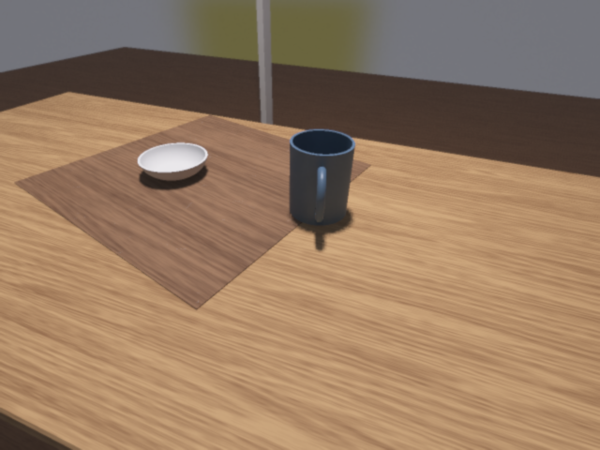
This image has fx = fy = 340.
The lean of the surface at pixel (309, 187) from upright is 0°.
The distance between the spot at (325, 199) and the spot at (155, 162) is 0.295 meters.
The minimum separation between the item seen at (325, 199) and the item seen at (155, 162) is 0.145 meters.
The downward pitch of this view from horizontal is 37°.
